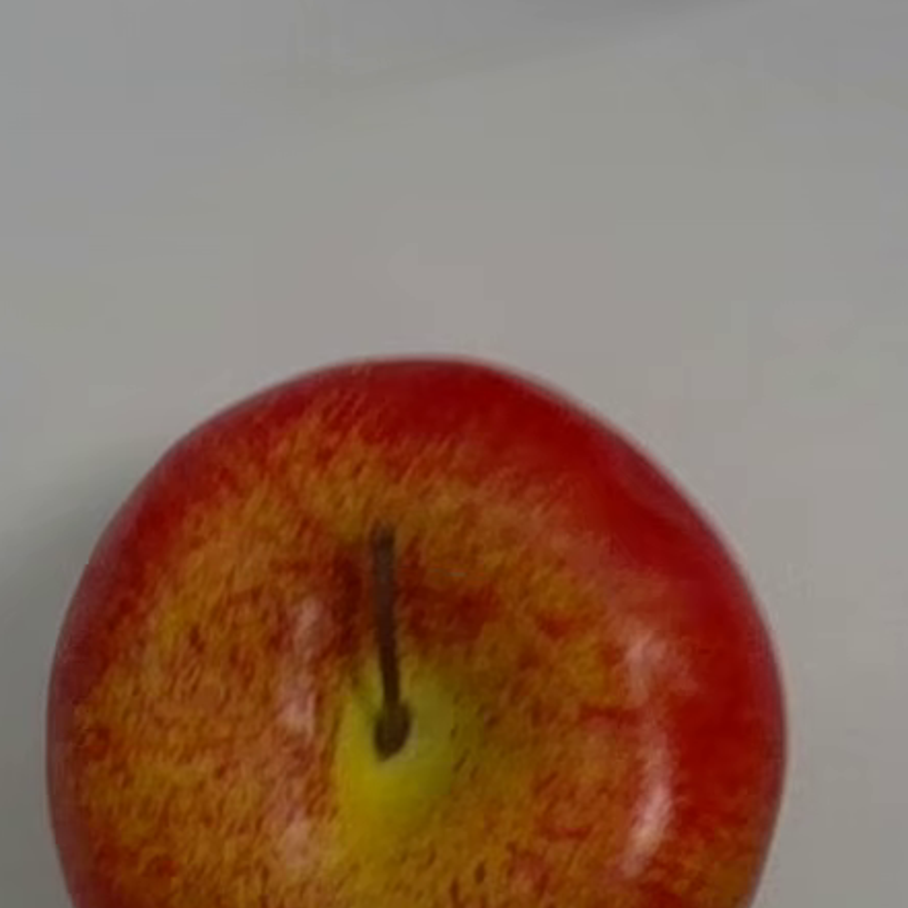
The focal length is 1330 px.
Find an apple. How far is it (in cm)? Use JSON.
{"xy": [421, 682], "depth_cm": 12.6}
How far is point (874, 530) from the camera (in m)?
0.191
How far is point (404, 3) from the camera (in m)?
0.223
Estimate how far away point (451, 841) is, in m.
0.120
